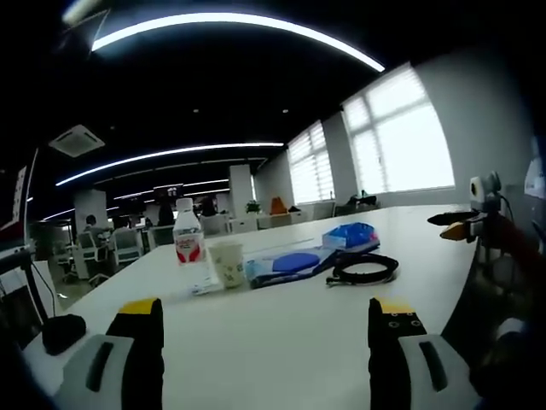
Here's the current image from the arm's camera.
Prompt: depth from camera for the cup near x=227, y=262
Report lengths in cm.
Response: Roughly 31.8 centimeters

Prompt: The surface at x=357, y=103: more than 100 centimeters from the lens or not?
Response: Yep

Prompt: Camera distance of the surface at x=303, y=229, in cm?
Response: Roughly 104.8 centimeters

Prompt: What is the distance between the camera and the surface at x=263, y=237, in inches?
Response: Roughly 36.3 inches

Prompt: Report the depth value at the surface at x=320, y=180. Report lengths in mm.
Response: Roughly 3776 millimeters

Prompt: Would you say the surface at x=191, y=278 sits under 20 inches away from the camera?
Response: Yep

